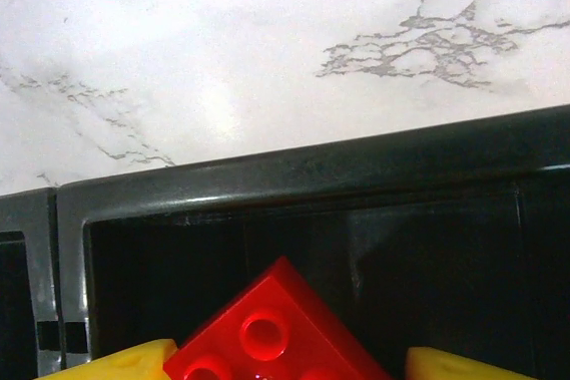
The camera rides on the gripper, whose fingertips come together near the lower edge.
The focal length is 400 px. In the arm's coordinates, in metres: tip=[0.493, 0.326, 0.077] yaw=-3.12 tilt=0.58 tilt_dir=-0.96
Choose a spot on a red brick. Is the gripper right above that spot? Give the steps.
Red brick: pixel (297, 376)
Going straight down, the gripper lands at: (293, 365)
Offset right in the image ≈ 0.006 m
Offset up in the image ≈ 0.003 m
Image right, in the arm's axes = (cos(yaw), sin(yaw)) = (cos(-3.12), sin(-3.12)) = (-1.000, -0.022)
Image up, in the arm's axes = (-sin(yaw), cos(yaw)) = (0.022, -1.000)
Move = offset right × image right + offset up × image up = 0.006 × (-1.000, -0.022) + 0.003 × (0.022, -1.000) = (-0.006, -0.003) m
New position = tip + move = (0.493, 0.326) + (-0.006, -0.003) = (0.487, 0.323) m
Distance to move = √((-0.006)² + (-0.003)²) = 0.007 m
Lined up (within 0.02 m)? 0.007 < 0.02, so yes
